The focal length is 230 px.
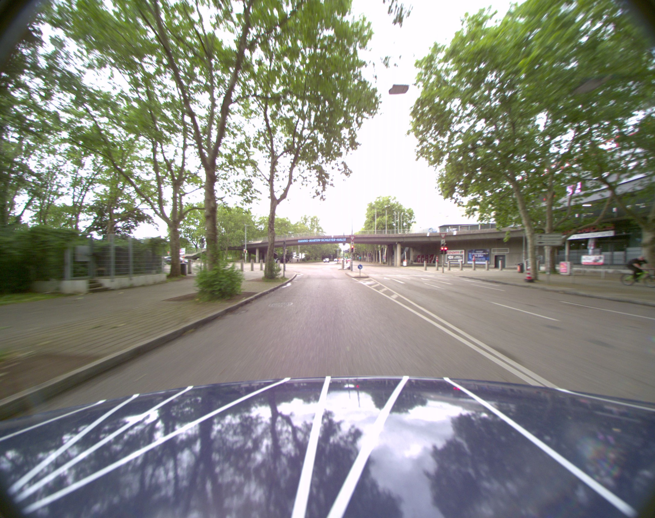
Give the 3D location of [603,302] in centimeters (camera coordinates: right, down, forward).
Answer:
(1198, 176, 1004)

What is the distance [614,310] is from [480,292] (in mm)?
4601

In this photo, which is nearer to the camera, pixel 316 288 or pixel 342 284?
pixel 316 288

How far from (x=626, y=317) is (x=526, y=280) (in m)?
12.3

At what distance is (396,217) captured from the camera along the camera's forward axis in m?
73.1

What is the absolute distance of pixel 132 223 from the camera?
30.7 metres

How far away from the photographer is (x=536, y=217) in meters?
23.7

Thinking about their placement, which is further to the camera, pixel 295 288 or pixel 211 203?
pixel 295 288

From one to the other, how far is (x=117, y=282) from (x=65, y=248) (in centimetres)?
230

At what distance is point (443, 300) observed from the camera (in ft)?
31.9

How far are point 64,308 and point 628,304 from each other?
69.1 ft

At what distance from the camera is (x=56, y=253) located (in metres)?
9.47

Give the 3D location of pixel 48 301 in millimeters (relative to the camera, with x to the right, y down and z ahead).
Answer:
(-10508, 1489, 8635)

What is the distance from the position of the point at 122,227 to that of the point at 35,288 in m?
22.7

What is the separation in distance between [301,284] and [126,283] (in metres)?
9.48

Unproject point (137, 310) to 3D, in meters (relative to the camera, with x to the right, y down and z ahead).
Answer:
(-6.23, 1.59, 7.49)

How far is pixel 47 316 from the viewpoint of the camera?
22.2ft

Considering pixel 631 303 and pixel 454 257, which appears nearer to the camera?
pixel 631 303

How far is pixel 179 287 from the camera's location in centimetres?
1308

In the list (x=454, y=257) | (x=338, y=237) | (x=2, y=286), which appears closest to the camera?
(x=2, y=286)

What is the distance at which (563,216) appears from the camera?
2427 cm

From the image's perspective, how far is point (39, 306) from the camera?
7.90 m

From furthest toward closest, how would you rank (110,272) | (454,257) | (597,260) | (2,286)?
1. (454,257)
2. (597,260)
3. (110,272)
4. (2,286)
